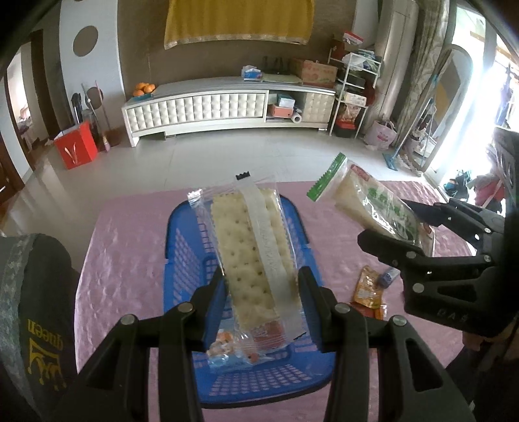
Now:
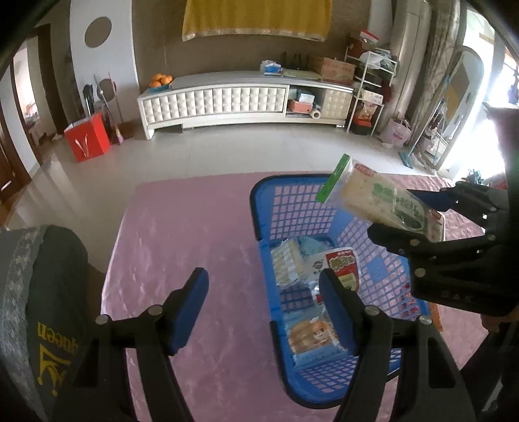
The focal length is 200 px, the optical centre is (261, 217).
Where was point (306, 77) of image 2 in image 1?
[286, 82]
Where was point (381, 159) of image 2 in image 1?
[365, 162]
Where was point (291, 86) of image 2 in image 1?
[271, 91]
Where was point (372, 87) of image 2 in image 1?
[355, 89]
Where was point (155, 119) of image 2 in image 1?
[138, 127]
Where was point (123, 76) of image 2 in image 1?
[109, 84]
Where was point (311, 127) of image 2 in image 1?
[292, 131]
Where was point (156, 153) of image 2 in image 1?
[140, 160]
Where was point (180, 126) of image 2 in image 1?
[163, 133]
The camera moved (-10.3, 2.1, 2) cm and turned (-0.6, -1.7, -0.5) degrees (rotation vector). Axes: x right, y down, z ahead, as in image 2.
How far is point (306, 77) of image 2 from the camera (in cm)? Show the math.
Match in image 1: (286, 82)
Lens distortion: too large to triangulate
Depth by eye ~ 117.7 cm
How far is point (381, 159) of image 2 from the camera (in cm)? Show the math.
Match in image 1: (365, 162)
Lens distortion: too large to triangulate
Depth by eye ~ 133.7 cm
